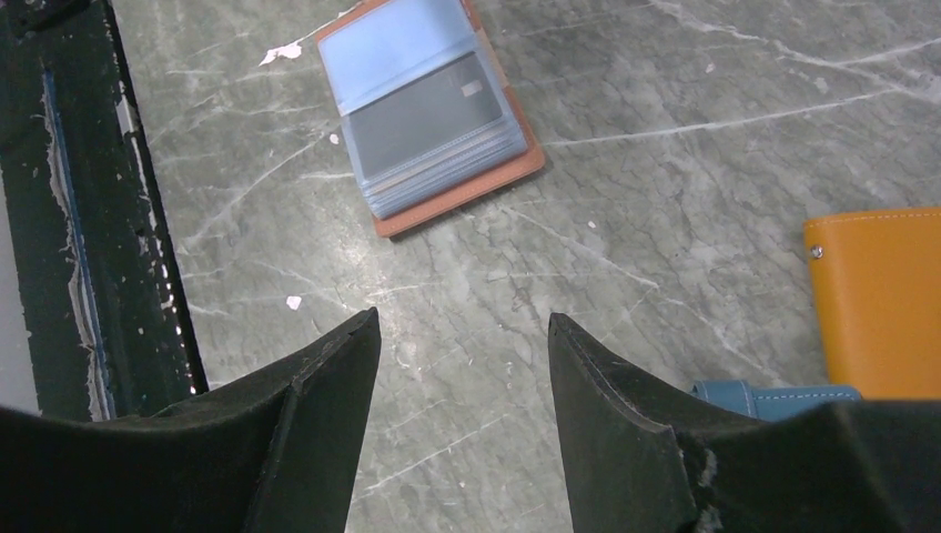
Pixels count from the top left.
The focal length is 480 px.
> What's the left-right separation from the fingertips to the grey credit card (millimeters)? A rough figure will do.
left by 14 mm
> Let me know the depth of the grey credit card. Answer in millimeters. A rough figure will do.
273 mm
